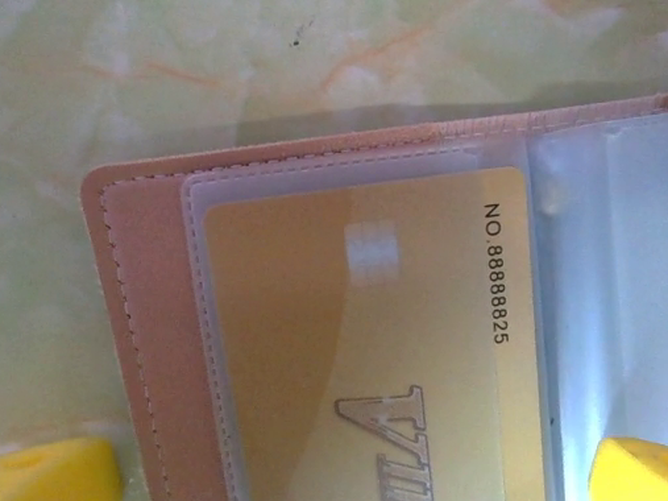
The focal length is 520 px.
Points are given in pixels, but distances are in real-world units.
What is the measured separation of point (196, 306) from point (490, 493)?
6.4cm

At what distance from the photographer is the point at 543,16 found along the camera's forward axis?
0.313ft

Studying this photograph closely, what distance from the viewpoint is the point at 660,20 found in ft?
0.32

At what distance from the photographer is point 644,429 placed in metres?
0.10

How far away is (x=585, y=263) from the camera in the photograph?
3.71 inches

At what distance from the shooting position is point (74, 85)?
8.6cm

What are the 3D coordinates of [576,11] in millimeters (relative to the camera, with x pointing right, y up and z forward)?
(45, 44, 96)

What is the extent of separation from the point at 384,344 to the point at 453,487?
31mm

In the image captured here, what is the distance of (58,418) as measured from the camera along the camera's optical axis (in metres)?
0.09

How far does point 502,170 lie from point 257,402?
0.06 m

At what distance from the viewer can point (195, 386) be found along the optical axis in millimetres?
86

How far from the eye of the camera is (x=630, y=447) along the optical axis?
0.09 m

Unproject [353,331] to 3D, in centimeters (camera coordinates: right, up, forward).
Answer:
(0.3, -1.4, 8.7)

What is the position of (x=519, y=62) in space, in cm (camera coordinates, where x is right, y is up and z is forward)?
(3.4, 3.5, 9.6)

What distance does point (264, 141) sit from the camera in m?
0.09

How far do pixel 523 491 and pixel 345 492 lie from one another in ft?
0.11

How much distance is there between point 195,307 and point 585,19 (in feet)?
0.29
